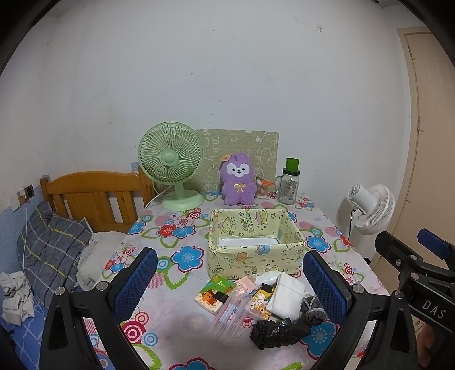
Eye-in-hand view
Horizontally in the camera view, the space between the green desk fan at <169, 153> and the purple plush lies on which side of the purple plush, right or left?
left
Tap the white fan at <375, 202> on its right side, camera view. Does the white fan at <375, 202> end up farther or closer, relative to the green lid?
closer
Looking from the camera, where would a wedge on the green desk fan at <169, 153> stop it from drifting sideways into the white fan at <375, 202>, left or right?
right
